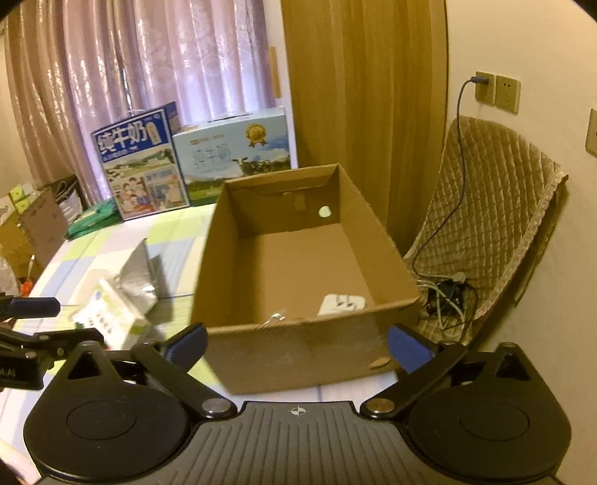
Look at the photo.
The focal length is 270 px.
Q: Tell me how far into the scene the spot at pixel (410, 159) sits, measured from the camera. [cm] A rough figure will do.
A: 84 centimetres
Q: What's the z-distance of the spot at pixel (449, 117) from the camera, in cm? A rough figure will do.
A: 74 centimetres
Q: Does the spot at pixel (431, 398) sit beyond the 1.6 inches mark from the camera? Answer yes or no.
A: yes
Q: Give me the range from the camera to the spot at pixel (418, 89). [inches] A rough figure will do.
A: 27 inches
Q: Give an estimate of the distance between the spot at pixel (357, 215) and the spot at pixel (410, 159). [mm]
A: 573 millimetres
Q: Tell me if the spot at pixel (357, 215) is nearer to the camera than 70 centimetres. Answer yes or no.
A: yes
